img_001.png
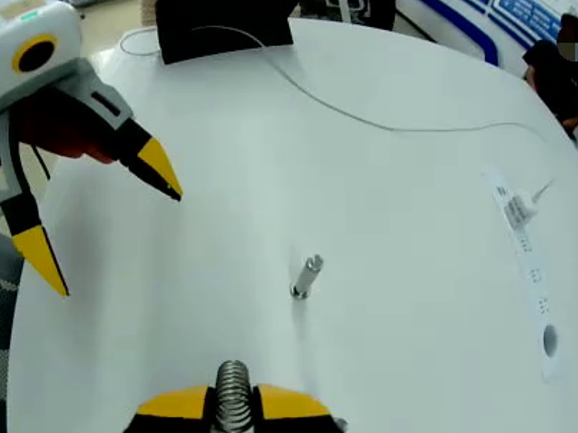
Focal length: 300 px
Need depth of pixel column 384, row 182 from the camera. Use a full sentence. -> The distance from the camera to pixel column 384, row 182 is 31.8 cm.
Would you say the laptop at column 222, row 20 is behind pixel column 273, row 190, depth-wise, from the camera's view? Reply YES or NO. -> YES
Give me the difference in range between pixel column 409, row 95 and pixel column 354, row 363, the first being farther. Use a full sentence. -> Along the optical axis, pixel column 409, row 95 lies beyond pixel column 354, row 363 by 22.1 cm.
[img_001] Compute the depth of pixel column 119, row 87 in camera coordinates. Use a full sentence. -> Measured from the camera, pixel column 119, row 87 is 36.8 cm away.
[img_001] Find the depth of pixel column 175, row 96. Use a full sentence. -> The distance between the lens and pixel column 175, row 96 is 36.0 cm.
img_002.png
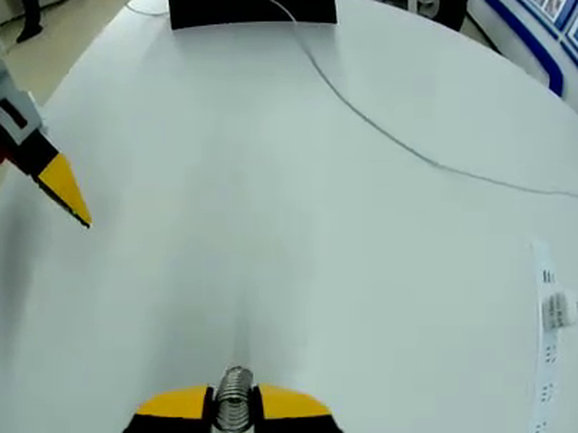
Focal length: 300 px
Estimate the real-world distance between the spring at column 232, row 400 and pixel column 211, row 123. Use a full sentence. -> Measured in 3D, the distance from the spring at column 232, row 400 to pixel column 211, row 123 is 22.3 cm.
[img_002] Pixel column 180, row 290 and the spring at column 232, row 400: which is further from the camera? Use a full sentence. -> Between pixel column 180, row 290 and the spring at column 232, row 400, the greater distance from the camera belongs to pixel column 180, row 290.
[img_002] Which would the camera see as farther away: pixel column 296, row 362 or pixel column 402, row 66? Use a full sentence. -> When pixel column 296, row 362 and pixel column 402, row 66 are compared by camera distance, the farther is pixel column 402, row 66.
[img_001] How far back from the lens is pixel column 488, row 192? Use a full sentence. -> From the look of it, pixel column 488, row 192 is 34.5 cm from the camera.
